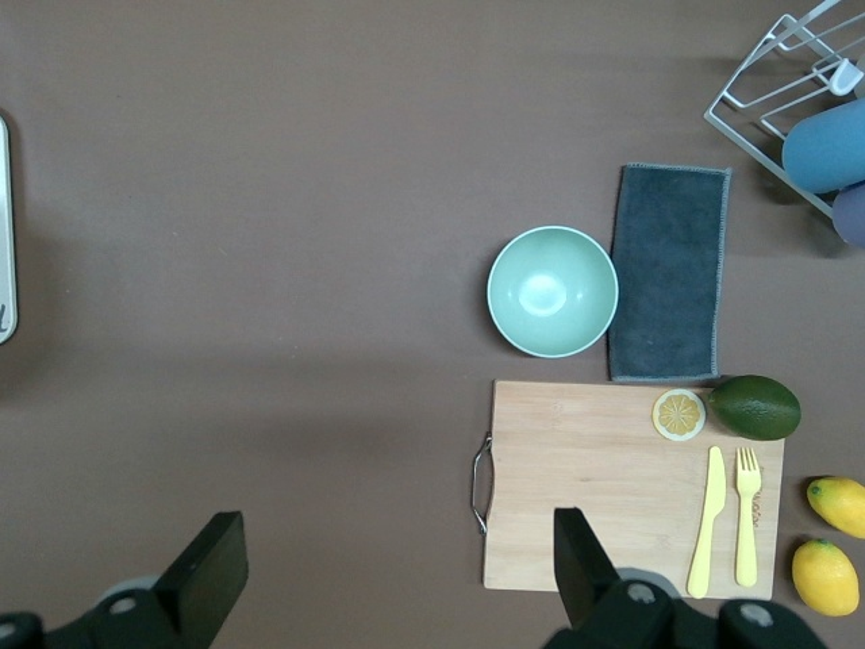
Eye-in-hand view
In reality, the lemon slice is 2.3 in wide.
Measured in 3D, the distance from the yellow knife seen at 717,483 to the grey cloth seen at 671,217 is 11.9 in.
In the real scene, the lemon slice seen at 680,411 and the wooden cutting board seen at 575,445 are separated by 4.8 in, point to point.
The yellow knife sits 22.8 in from the camera.
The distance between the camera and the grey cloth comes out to 22.6 in.
